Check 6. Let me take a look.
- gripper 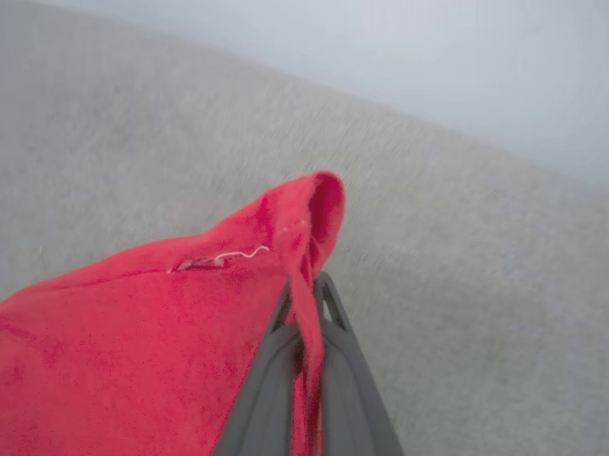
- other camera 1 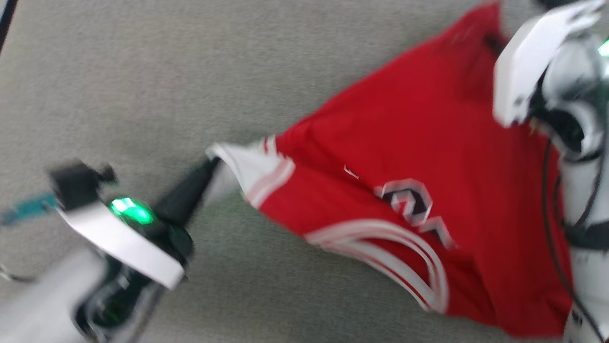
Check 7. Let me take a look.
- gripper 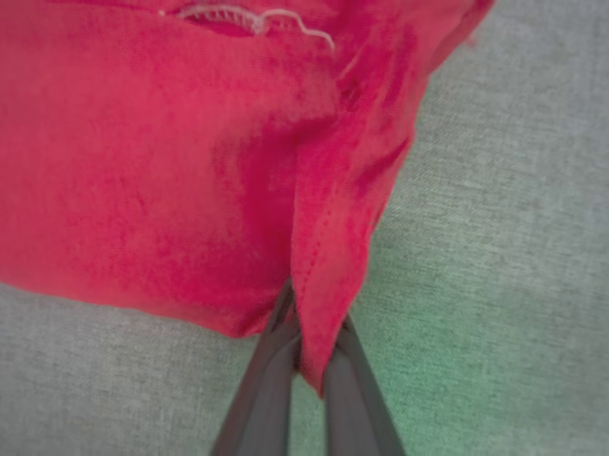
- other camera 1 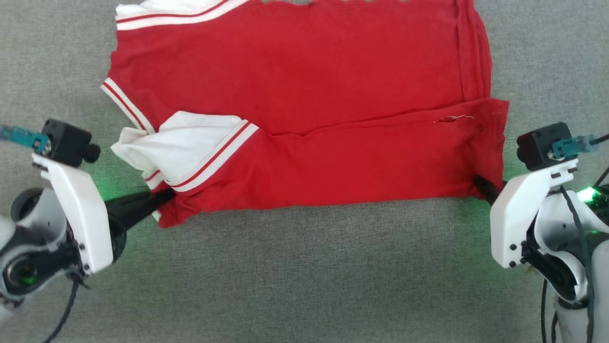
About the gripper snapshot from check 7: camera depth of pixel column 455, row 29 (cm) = 8.9
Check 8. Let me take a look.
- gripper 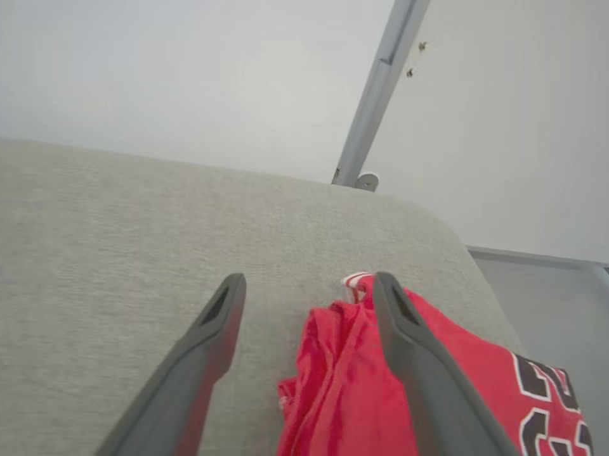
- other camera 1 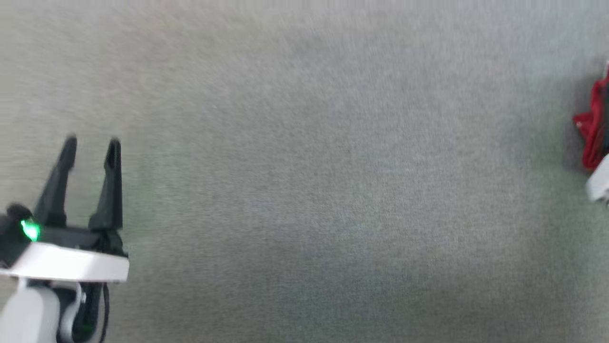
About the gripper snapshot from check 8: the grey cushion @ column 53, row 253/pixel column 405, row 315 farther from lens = grey cushion @ column 53, row 253
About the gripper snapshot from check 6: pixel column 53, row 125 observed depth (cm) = 25.7
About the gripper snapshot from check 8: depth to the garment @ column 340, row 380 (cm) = 17.2
